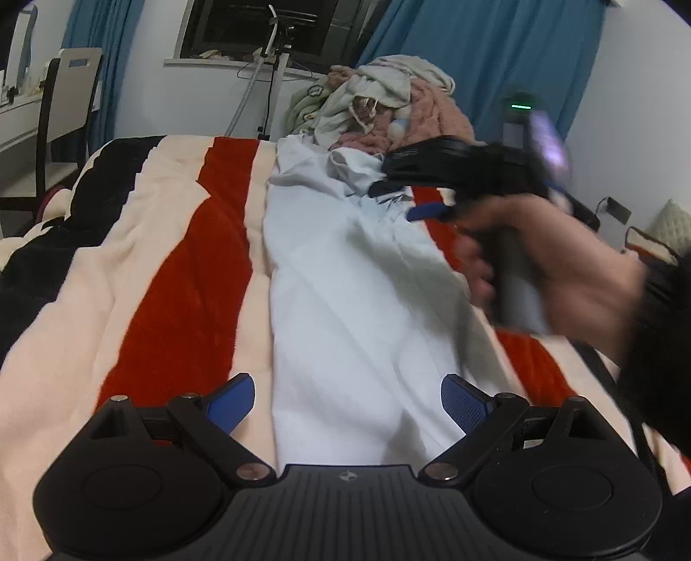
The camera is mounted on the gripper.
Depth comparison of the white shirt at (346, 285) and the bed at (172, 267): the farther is the white shirt.
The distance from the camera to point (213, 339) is 0.230 m.
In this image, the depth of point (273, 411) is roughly 0.202 m.
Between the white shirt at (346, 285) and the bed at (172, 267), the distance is 0.162 m.
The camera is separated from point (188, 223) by 0.301 m.
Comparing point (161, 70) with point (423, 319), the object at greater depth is point (161, 70).
